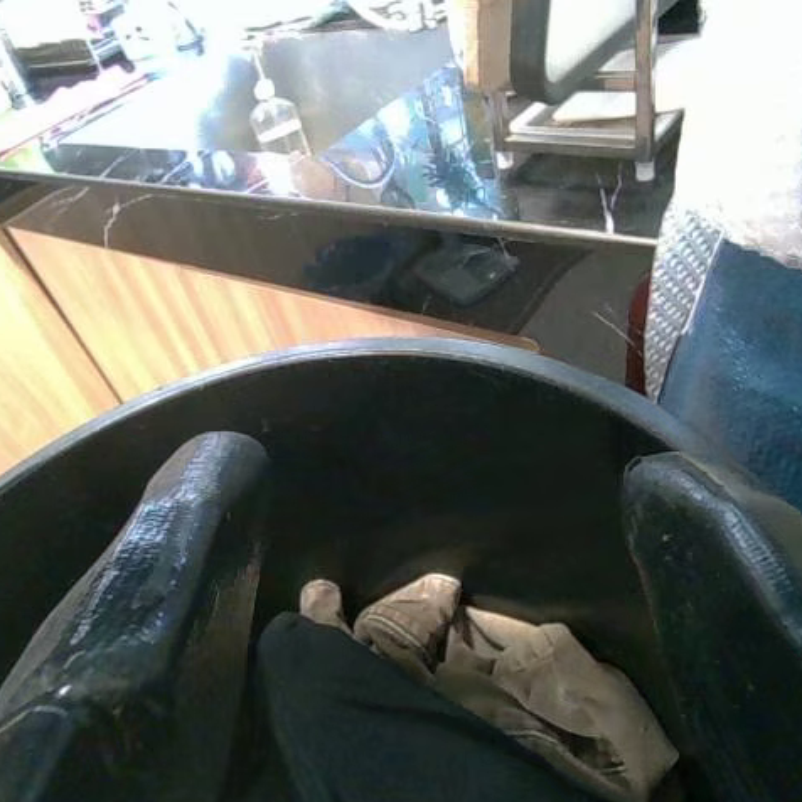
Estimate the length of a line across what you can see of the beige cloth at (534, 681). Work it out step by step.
True size ≈ 13.2 cm
Edges: (398, 592), (669, 769)
Size in pixels = sqrt((669 - 398)^2 + (769 - 592)^2) = 324 px
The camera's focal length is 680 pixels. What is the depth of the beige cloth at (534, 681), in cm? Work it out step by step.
Depth = focal length * true size / size in pixels = 680 * 13.2 / 324 = 27.7 cm
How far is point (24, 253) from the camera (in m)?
1.156
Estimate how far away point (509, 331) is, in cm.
50.3
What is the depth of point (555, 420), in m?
0.208
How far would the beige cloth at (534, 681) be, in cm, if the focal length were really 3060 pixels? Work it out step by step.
Depth = focal length * true size / size in pixels = 3060 * 13.2 / 324 = 124.7 cm
